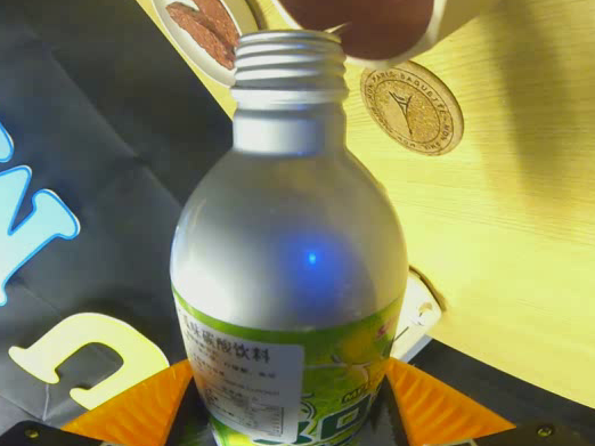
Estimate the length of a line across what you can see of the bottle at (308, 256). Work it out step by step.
Real span: about 5.7 cm
Edges: (173, 284), (402, 238)
Apparent span = sqrt((402 - 173)^2 + (284 - 238)^2) = 234 px
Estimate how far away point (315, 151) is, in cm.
8.4
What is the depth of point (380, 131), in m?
0.342
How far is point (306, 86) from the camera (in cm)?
7.8
